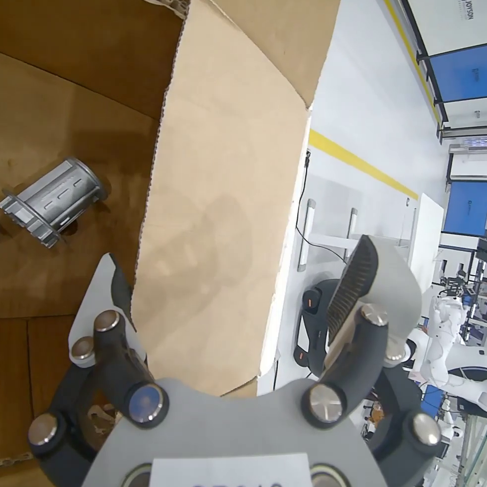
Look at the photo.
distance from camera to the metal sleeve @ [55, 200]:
188 mm
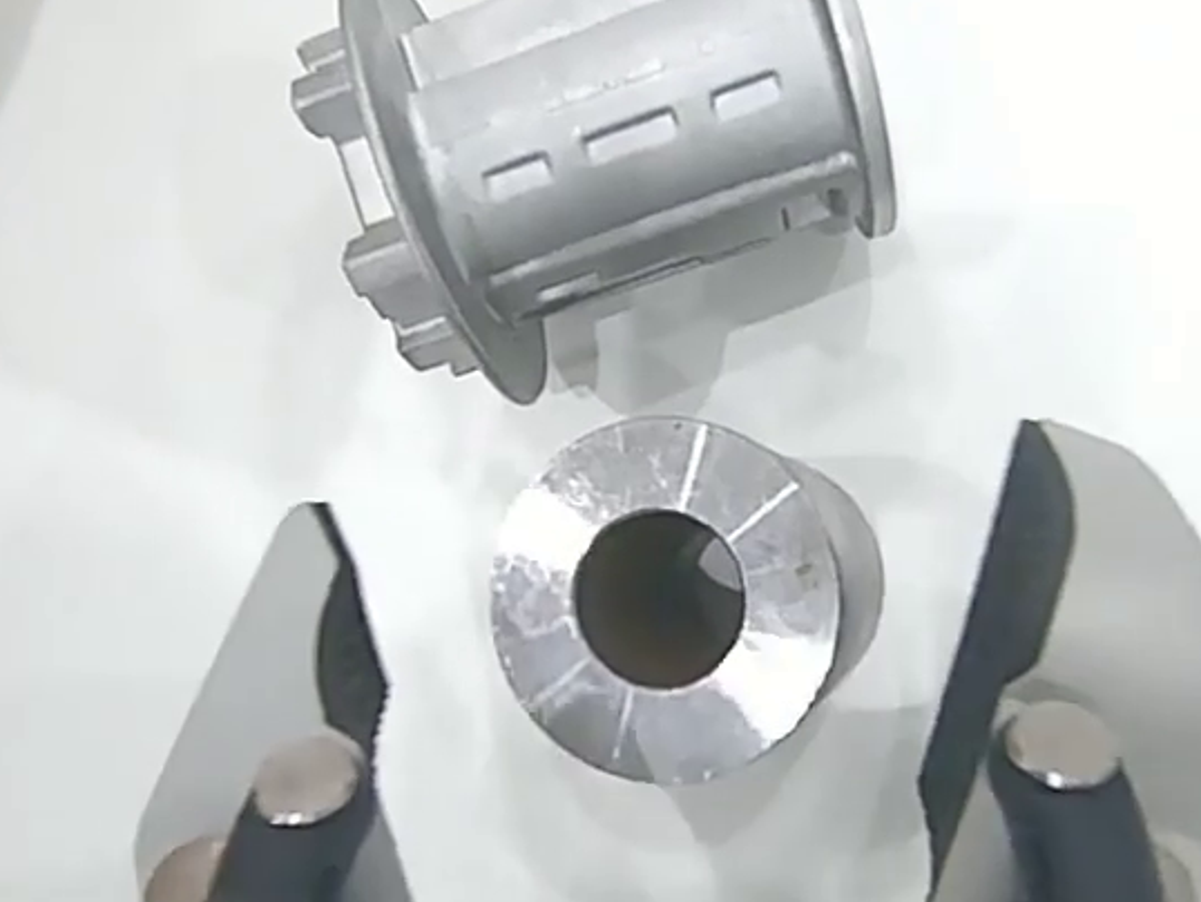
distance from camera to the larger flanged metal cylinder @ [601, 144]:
126 mm
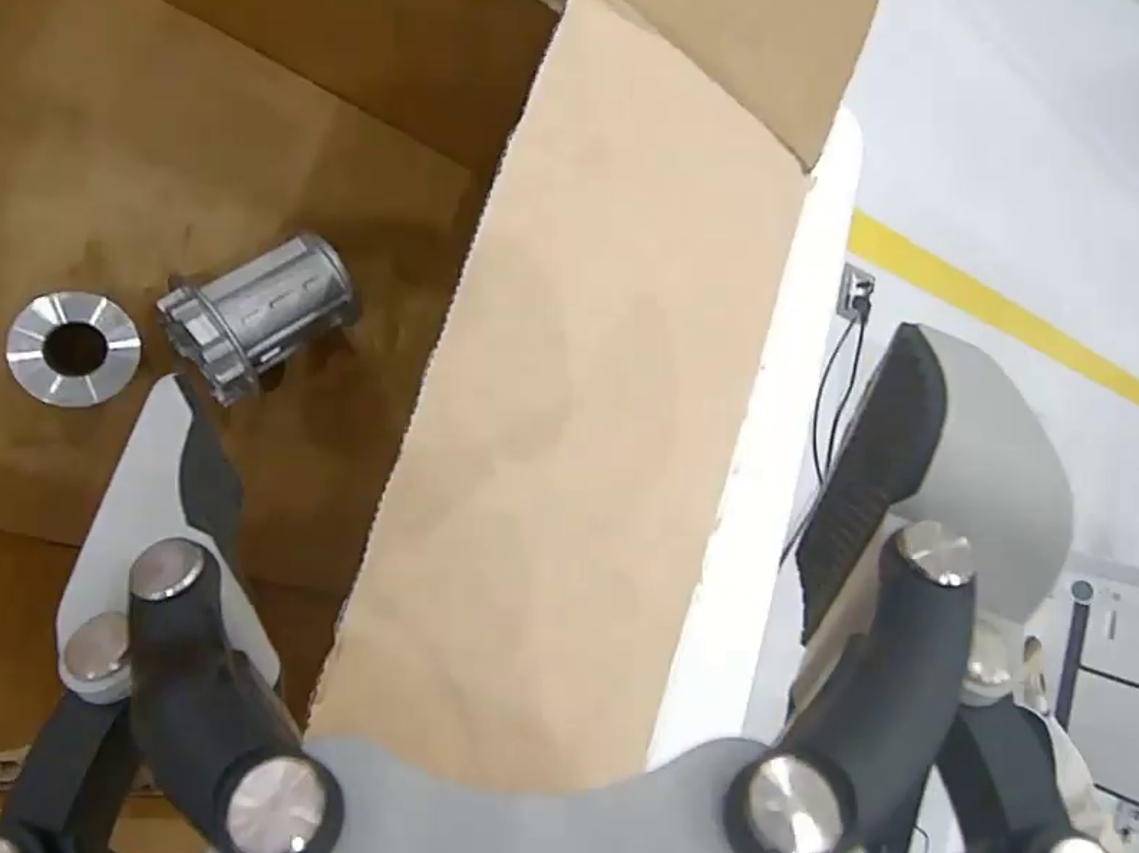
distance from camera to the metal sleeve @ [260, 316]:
269 mm
